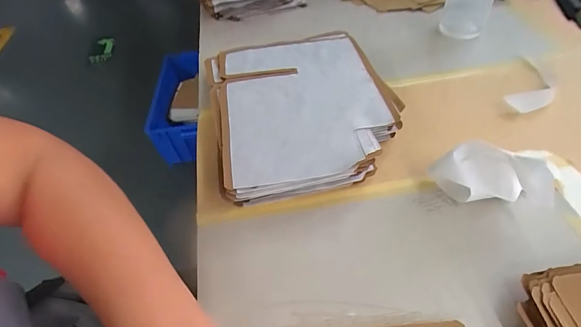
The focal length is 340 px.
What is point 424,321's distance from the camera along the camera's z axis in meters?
0.274

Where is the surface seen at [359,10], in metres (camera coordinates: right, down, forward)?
(0.125, -0.275, 0.607)

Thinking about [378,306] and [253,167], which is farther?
[253,167]

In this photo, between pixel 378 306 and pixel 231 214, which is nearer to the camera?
pixel 378 306

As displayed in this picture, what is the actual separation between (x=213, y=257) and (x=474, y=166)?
0.869ft

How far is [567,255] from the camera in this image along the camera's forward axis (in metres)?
0.297

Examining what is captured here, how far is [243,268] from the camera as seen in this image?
30.6 cm

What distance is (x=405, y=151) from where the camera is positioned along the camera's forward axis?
1.299 ft

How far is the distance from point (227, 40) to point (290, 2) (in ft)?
0.437

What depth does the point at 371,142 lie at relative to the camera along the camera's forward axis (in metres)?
0.353

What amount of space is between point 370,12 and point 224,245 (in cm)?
48.2

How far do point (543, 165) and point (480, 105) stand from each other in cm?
15.4

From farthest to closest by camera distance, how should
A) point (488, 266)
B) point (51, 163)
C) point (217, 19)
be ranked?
1. point (217, 19)
2. point (488, 266)
3. point (51, 163)

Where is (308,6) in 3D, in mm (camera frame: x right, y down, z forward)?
(33, -291, 624)

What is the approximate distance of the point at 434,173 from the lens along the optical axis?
348 mm

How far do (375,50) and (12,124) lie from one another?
0.448 meters

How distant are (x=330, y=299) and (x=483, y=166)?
193mm

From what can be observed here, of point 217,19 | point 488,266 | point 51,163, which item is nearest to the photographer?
point 51,163

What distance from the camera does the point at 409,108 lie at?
432mm

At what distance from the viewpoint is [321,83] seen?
42.1cm

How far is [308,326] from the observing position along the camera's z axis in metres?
0.276

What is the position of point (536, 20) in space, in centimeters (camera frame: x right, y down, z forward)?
(41.2, -24.0, 56.4)

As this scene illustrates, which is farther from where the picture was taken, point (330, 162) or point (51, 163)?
point (330, 162)
